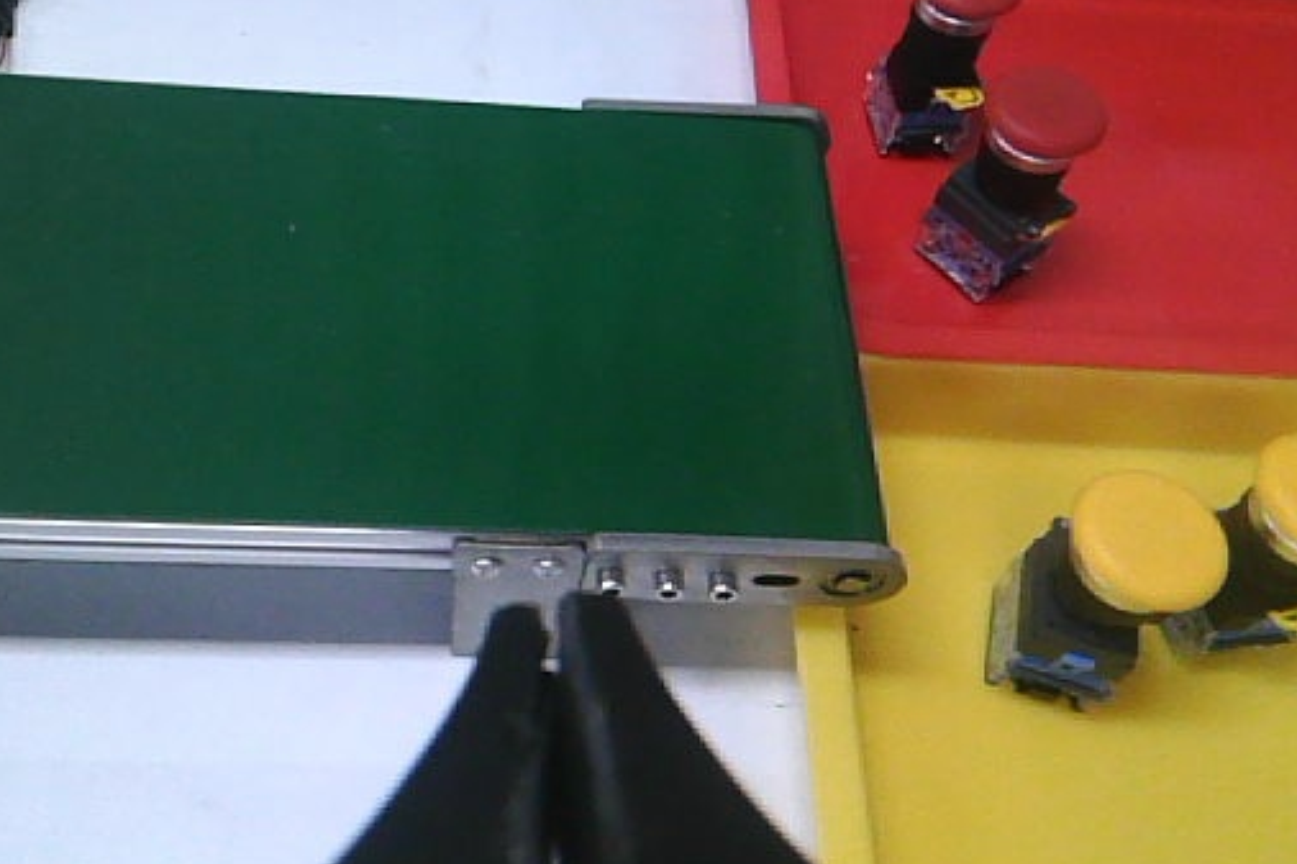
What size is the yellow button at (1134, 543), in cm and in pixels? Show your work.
Real span ≈ 3.6 cm
Edge pixels: (1072, 543), (1223, 543)
Span in pixels = 1223 − 1072 = 151 px
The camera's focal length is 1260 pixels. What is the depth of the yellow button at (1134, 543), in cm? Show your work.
Depth = focal length × real span / span in pixels = 1260 × 3.6 / 151 = 30.0 cm
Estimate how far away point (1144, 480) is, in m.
0.32
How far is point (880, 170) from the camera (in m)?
0.48
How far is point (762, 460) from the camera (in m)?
0.33
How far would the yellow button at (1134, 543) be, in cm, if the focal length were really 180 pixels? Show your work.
Depth = focal length × real span / span in pixels = 180 × 3.6 / 151 = 4.3 cm
